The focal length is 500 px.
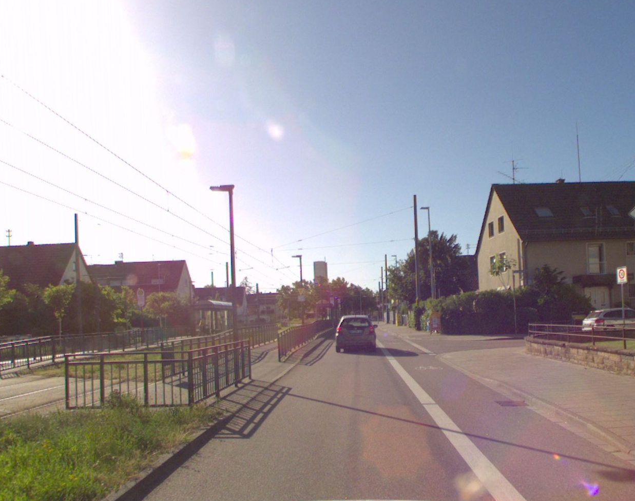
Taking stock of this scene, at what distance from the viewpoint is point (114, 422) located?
19.9 ft

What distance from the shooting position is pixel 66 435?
5522mm

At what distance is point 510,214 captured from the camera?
33.9 m

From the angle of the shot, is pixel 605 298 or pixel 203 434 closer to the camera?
pixel 203 434

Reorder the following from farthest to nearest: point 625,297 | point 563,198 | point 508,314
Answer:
point 563,198 > point 625,297 > point 508,314

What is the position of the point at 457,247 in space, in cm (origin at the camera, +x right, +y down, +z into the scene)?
(1399, -12, 4840)

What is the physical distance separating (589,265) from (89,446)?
1311 inches

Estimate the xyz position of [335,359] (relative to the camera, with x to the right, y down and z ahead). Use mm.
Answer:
(706, 3766, 16939)

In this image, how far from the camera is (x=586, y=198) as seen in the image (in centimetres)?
3486

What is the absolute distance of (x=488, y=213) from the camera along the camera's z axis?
3819 centimetres

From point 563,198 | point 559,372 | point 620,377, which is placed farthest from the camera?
point 563,198

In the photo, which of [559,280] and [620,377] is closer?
[620,377]

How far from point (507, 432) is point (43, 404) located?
27.2 ft

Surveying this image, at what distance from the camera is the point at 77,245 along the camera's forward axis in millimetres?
43145

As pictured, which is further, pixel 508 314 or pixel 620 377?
pixel 508 314

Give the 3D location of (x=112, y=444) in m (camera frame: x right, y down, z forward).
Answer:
(-2.14, 2.04, 5.22)

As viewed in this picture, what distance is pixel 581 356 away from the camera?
11640mm

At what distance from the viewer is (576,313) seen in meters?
29.3

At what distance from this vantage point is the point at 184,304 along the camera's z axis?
6942cm

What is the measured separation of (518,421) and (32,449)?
5.89 metres

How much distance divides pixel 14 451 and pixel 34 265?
2043 inches

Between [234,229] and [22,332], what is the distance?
1488 inches

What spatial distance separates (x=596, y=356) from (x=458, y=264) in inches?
1559
